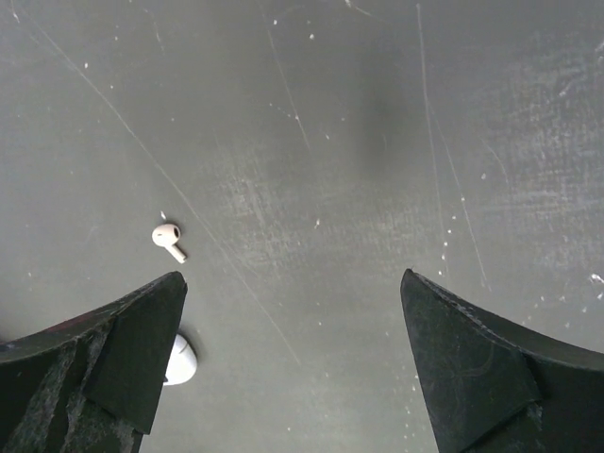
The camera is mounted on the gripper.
pixel (558, 282) depth: 8 in
distance camera to pixel (395, 289): 9 in
point-to-point distance pixel (375, 335)–pixel (209, 49): 8 in
3D distance between pixel (395, 289) and pixel (227, 45): 7 in
pixel (227, 45) distance from lens: 8 in
camera range to pixel (101, 24): 9 in
